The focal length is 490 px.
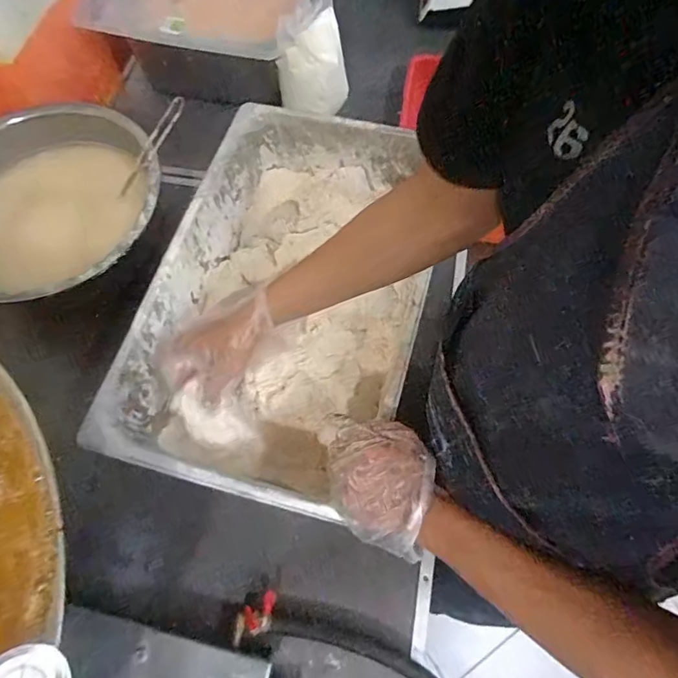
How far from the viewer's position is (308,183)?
75.5 centimetres

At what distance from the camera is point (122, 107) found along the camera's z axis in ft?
3.106

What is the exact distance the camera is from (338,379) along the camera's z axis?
2.090 feet

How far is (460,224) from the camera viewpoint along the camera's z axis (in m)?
0.446

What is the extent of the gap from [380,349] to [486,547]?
305 mm

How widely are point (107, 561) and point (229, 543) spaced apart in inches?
5.70

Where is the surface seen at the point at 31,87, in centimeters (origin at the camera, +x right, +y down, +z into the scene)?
(-52.8, -43.2, 83.8)

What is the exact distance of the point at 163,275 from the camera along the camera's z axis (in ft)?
2.002

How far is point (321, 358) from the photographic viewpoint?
63.2 centimetres

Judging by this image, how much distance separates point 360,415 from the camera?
0.617 m

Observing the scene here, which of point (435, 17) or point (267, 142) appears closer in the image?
point (267, 142)

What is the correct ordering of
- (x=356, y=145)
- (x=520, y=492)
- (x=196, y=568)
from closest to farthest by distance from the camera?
(x=520, y=492), (x=196, y=568), (x=356, y=145)

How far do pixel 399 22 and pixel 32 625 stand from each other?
42.07 inches

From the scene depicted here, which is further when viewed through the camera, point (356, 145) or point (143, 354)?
point (356, 145)

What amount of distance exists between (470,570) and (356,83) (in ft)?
2.902

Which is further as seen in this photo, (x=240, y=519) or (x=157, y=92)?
(x=157, y=92)

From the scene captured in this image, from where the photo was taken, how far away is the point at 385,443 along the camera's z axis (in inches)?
17.99

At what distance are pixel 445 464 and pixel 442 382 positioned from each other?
0.089 meters

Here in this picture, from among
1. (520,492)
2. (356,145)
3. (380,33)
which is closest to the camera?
(520,492)

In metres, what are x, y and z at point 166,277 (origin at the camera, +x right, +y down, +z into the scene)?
(-0.216, -0.077, 0.612)

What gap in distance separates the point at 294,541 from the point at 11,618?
0.333 m

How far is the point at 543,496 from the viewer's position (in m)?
0.347

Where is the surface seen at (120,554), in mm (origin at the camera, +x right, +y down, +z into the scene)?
(-269, 265, 600)
